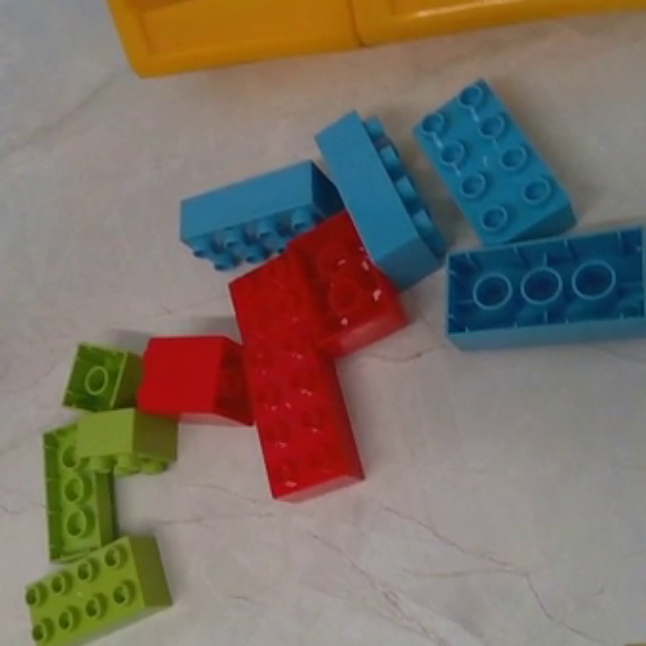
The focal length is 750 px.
If the blue lego @ [580, 287] were pushed sideways until it fit snugly against the lime brick @ [111, 588], which way would it travel in the photo, right or left?
left
Looking from the camera, where would a wedge on the lime brick @ [111, 588] stop it from drifting sideways into the blue lego @ [580, 287], left or right?
right
